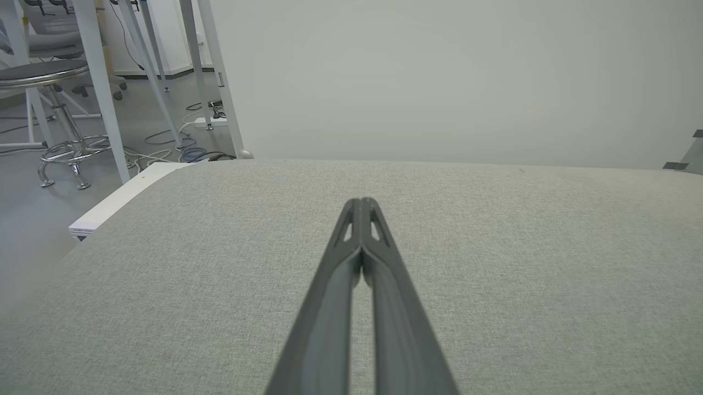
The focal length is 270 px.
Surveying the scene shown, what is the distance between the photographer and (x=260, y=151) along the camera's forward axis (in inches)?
30.74

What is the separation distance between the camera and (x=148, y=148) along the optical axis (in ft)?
4.610

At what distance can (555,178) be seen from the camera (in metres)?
0.435

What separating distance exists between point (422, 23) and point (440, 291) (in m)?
0.533

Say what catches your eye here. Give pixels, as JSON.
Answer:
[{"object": "stool", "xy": [49, 72]}]

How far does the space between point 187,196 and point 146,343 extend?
228 millimetres

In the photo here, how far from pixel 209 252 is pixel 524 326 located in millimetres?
317

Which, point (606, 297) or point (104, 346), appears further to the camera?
point (606, 297)

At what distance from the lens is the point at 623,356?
0.200 m

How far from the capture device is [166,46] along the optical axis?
2.644 metres

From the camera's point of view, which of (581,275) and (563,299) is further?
(581,275)

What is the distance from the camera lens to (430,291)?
0.251 m

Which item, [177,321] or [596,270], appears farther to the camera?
[596,270]

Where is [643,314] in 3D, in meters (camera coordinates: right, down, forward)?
(0.266, 0.116, 0.226)

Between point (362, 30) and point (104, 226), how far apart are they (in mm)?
575

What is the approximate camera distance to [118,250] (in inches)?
11.91

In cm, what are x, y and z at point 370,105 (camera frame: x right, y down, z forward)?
(4.8, -20.6, 66.1)

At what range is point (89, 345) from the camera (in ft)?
0.687
